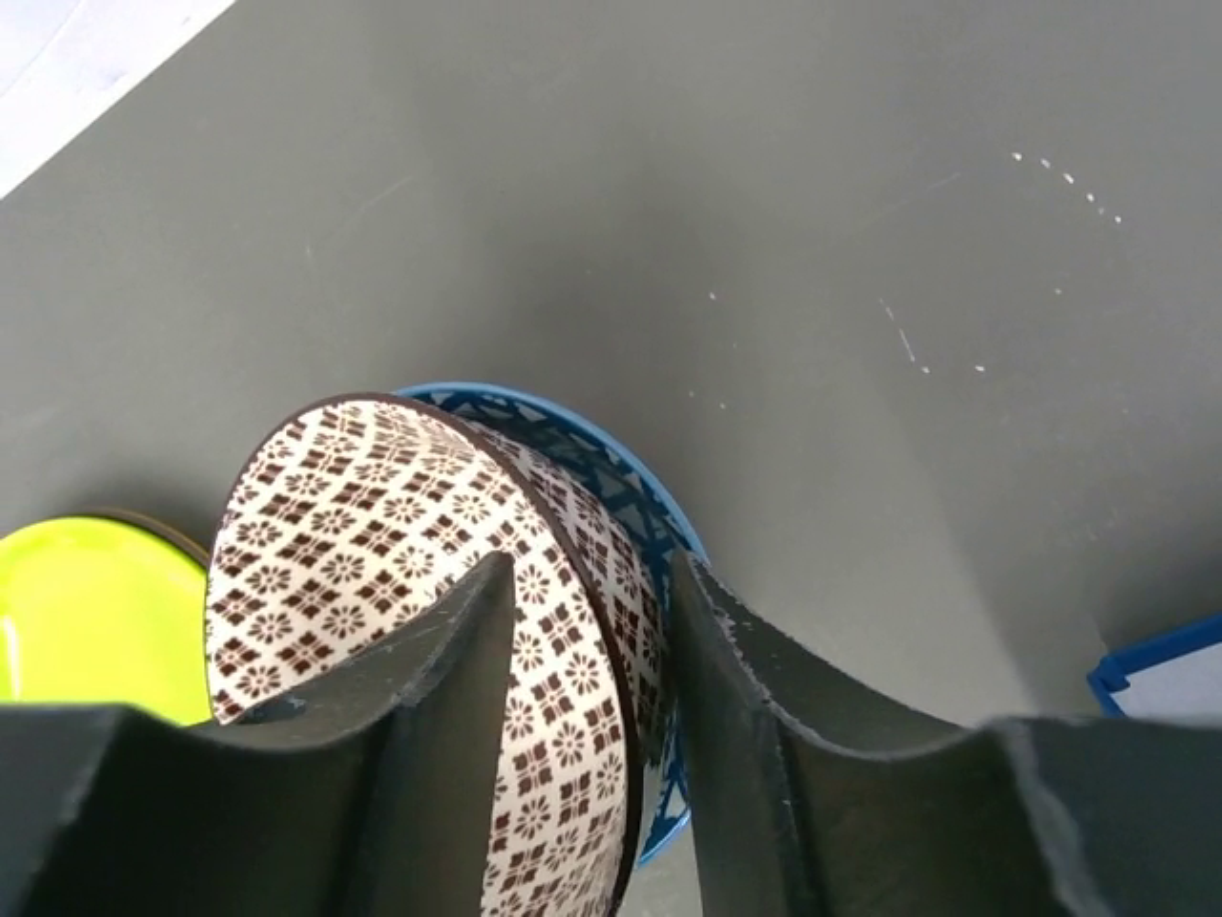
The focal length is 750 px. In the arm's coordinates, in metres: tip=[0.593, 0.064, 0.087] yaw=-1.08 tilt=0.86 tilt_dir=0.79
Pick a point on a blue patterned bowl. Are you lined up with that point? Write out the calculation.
Blue patterned bowl: pixel (575, 438)
Where the gripper would land, going straight down: (663, 526)
Error right in the picture ≈ -0.006 m
Error up in the picture ≈ 0.025 m
Picture right, in the arm's axes = (cos(yaw), sin(yaw)) = (cos(-1.08), sin(-1.08)) = (0.471, -0.882)
Picture up, in the arm's axes = (-sin(yaw), cos(yaw)) = (0.882, 0.471)
Move = error right × picture right + error up × picture up = -0.006 × (0.471, -0.882) + 0.025 × (0.882, 0.471) = (0.019, 0.017) m
Target = tip + move = (0.593, 0.064) + (0.019, 0.017) = (0.612, 0.081) m
Distance to move = √(0.019² + 0.017²) = 0.025 m
Lined up (within 0.02 m)? 0.025 ≥ 0.02, so no
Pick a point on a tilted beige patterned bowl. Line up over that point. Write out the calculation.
Tilted beige patterned bowl: pixel (382, 554)
Where the gripper would land, going straight down: (663, 526)
Error right in the picture ≈ -0.055 m
Error up in the picture ≈ -0.003 m
Picture right, in the arm's axes = (cos(yaw), sin(yaw)) = (cos(-1.08), sin(-1.08)) = (0.471, -0.882)
Picture up, in the arm's axes = (-sin(yaw), cos(yaw)) = (0.882, 0.471)
Move = error right × picture right + error up × picture up = -0.055 × (0.471, -0.882) + (-0.003) × (0.882, 0.471) = (-0.029, 0.047) m
Target = tip + move = (0.593, 0.064) + (-0.029, 0.047) = (0.564, 0.111) m
Distance to move = √((-0.029)² + 0.047²) = 0.055 m
Lined up to begin with (within 0.02 m)? 0.055 ≥ 0.02, so no
